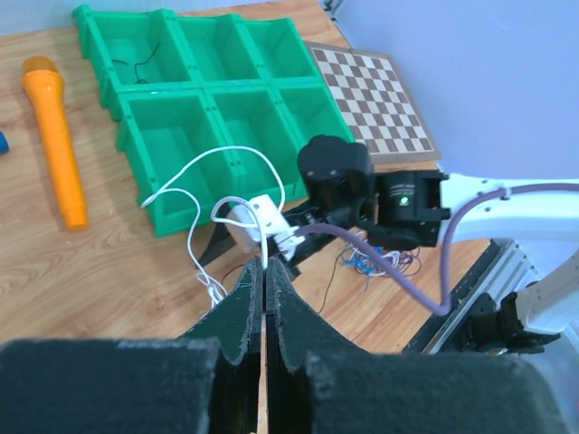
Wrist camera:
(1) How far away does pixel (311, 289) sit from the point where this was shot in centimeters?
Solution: ~60.8 cm
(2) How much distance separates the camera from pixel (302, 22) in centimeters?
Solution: ~86.9 cm
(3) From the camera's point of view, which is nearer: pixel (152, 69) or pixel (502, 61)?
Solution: pixel (152, 69)
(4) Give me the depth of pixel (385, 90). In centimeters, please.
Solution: ~88.2 cm
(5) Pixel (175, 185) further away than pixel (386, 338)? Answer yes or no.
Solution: no
